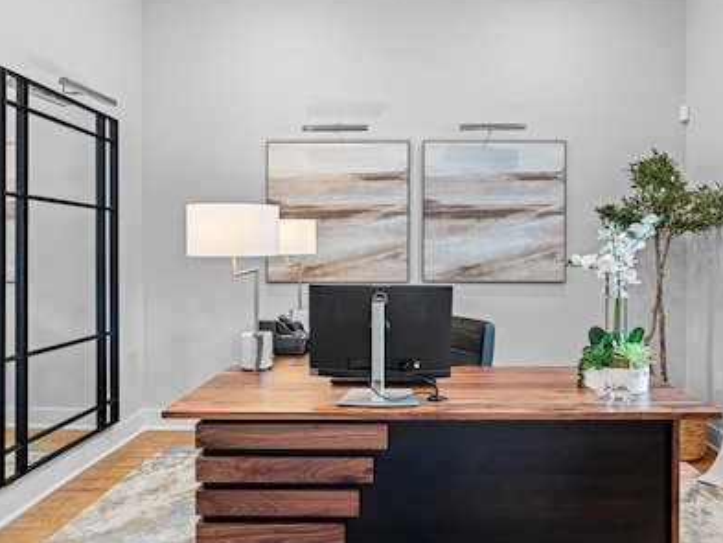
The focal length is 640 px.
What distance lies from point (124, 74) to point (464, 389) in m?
3.26

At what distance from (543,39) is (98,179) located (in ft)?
10.1

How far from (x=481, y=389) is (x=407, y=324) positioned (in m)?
0.40

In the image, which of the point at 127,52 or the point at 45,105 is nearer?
the point at 45,105

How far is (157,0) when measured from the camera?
180 inches

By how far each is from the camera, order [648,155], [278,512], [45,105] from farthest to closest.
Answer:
1. [648,155]
2. [45,105]
3. [278,512]

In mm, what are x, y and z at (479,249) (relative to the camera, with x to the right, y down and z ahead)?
(828, -155, 4387)

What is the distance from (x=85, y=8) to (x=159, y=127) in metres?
0.95

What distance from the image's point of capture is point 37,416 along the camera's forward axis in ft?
11.3

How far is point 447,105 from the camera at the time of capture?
442 cm

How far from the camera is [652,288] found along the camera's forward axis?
171 inches

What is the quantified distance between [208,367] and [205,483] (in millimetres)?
2502

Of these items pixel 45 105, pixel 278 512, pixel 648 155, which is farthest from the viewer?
pixel 648 155

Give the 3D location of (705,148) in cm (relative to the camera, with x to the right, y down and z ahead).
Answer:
(224, -80, 398)

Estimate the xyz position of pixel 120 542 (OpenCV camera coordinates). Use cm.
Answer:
(-104, 117, 286)

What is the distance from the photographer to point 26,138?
328 centimetres

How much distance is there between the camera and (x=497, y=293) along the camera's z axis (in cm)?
443

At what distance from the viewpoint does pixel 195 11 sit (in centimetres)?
456

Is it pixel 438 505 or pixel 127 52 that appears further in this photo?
pixel 127 52

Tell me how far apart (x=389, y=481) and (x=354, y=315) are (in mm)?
586

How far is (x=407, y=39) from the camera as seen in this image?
14.5 ft

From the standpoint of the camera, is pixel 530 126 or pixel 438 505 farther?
pixel 530 126

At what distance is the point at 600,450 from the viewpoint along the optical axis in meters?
2.14
